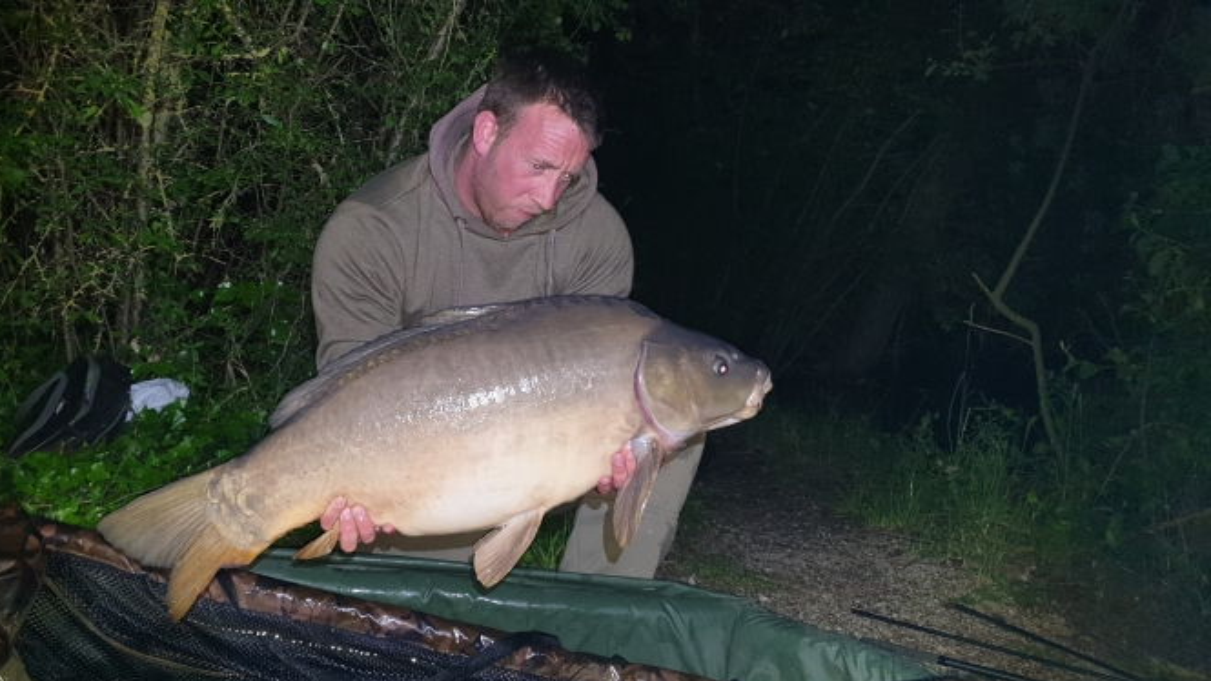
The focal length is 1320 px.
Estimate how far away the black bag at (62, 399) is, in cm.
364.8
